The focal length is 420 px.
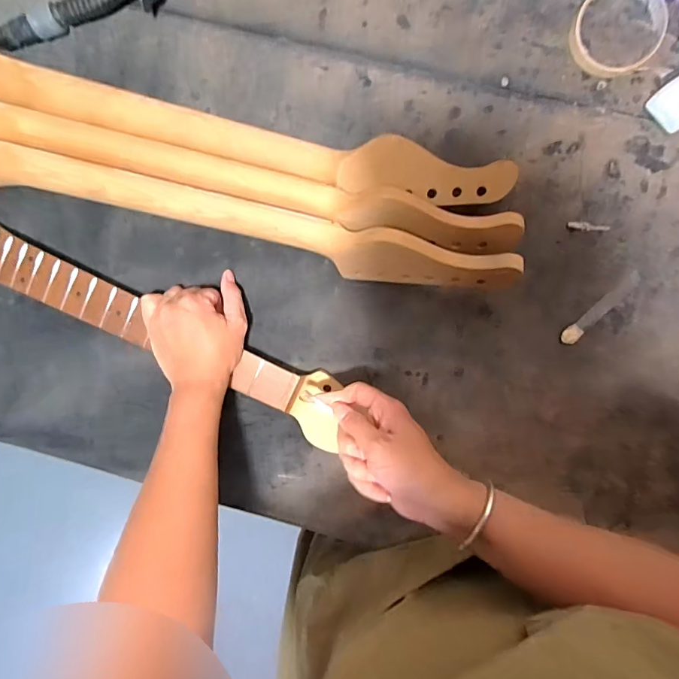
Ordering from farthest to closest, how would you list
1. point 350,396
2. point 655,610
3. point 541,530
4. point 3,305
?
point 3,305
point 350,396
point 541,530
point 655,610

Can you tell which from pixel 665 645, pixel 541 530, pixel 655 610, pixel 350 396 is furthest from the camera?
pixel 350 396

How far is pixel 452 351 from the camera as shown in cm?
47.2

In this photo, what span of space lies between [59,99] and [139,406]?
0.336m

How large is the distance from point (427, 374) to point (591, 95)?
33.2cm

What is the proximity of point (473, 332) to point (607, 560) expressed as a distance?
0.769 ft

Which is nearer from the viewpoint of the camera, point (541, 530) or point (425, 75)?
point (541, 530)

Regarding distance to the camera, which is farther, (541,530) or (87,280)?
(87,280)

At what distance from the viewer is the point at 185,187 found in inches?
16.30

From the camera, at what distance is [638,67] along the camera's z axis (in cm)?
41.2

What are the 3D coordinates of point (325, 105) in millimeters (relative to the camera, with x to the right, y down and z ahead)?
(-14, -243, 429)

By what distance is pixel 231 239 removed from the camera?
45.6 cm

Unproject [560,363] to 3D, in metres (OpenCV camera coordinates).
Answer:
(0.242, 0.026, 0.467)

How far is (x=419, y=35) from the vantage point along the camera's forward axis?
42.6 centimetres

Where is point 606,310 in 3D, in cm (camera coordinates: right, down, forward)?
(28.7, -3.2, 46.0)

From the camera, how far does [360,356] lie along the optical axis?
0.474 meters

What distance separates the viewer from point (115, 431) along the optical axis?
485mm

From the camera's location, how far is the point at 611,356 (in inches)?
18.31

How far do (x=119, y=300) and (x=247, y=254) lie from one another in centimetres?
14.8

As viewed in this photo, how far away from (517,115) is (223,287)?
1.168ft

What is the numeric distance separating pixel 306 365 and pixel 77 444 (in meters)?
0.291

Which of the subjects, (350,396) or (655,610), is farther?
(350,396)

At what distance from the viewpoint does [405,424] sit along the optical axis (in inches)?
14.69
